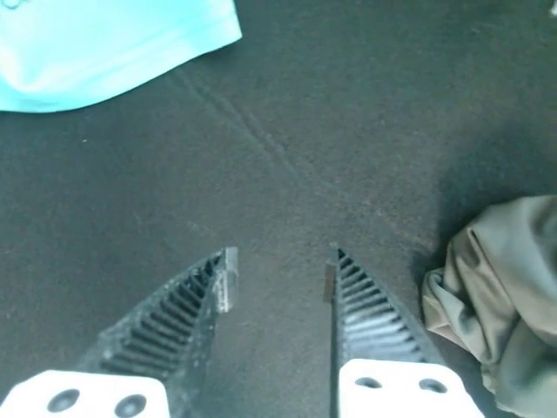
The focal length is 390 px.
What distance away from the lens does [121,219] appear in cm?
27.7

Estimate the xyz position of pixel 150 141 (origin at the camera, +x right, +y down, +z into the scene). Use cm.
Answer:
(-9.0, -4.7, 27.8)

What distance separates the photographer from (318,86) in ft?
0.887

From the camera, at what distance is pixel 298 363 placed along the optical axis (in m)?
0.262

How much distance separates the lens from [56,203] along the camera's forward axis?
28.2 cm

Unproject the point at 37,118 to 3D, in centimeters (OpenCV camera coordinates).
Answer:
(-17.5, -6.5, 28.7)

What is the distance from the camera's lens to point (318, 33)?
27.2cm

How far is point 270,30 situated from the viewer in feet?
0.901

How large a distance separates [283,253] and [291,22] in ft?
0.525

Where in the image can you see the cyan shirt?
(104, 43)

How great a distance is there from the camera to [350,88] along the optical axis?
26.8 cm

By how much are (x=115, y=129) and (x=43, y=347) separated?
0.161 m

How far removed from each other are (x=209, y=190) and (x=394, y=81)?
0.479ft

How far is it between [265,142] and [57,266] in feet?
0.561

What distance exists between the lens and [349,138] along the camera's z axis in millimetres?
267
